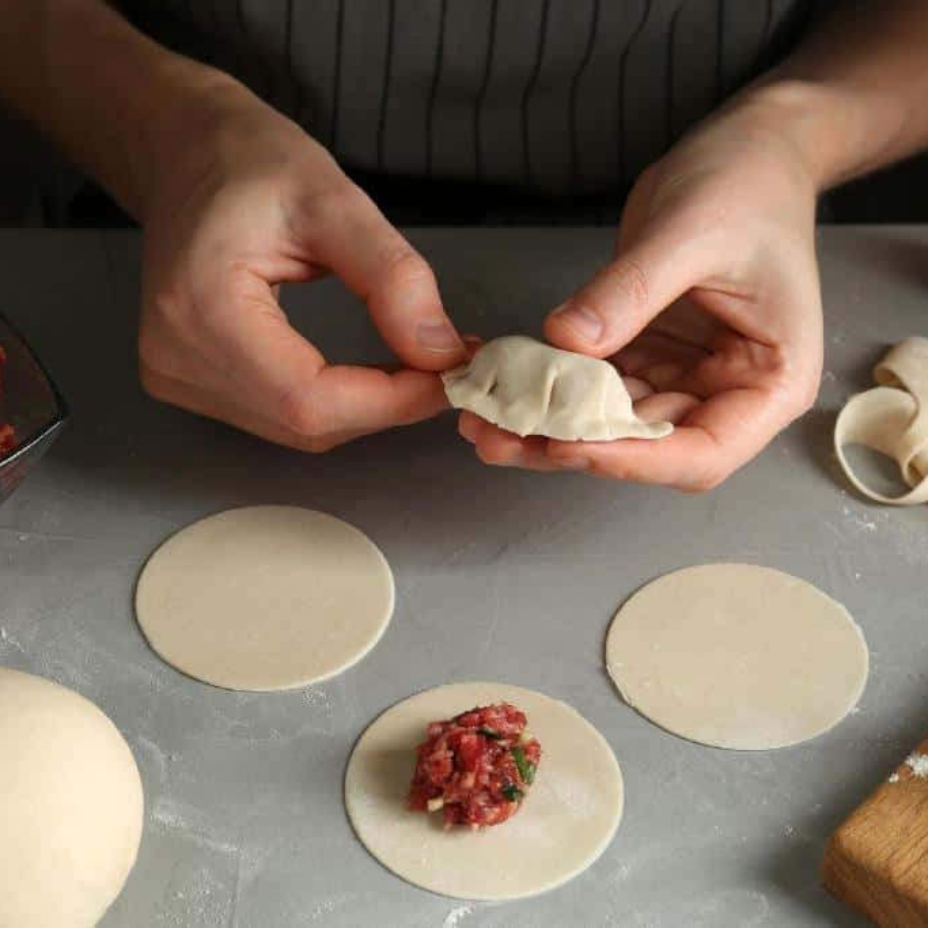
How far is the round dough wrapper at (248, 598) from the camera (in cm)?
70.0
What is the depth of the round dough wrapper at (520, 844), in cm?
63.9
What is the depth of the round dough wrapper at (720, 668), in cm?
68.6
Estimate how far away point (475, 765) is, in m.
0.631
